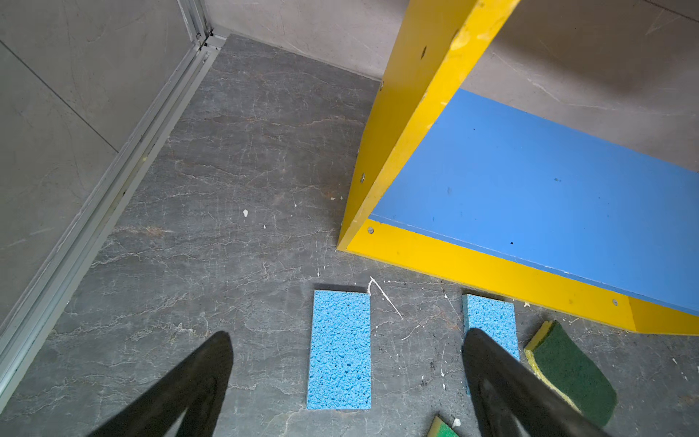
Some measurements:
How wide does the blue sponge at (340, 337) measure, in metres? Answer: 0.074
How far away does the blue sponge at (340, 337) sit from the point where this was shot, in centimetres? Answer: 30.8
